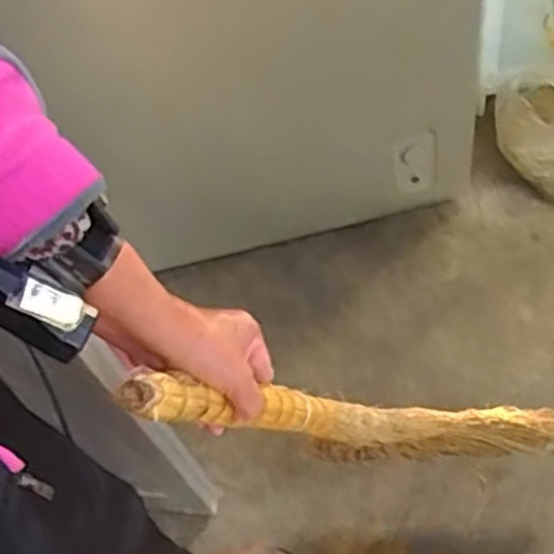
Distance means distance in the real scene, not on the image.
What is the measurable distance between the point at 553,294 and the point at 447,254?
8.11 inches

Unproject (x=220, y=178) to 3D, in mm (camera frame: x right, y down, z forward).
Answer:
(-88, -159, 1395)

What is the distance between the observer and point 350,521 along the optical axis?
1.188 m

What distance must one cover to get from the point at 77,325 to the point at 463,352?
0.972 metres

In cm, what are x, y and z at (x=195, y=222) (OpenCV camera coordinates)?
(-13.2, -8.7, 141.3)

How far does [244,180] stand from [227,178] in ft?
0.104

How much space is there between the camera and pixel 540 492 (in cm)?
116.6

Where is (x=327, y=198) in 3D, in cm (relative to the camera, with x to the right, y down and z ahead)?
(9.1, -12.8, 135.5)

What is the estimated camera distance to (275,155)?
1351 millimetres

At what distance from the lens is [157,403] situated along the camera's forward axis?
49.0 centimetres

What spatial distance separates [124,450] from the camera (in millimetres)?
1059

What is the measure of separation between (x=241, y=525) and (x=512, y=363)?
53.6cm

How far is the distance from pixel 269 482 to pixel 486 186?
676mm

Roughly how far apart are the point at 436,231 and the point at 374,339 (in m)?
0.236

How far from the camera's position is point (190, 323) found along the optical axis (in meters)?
0.528

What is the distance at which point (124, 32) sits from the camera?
1.370 meters

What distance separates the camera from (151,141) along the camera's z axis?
1401 mm

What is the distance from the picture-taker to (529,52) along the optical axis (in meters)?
1.436
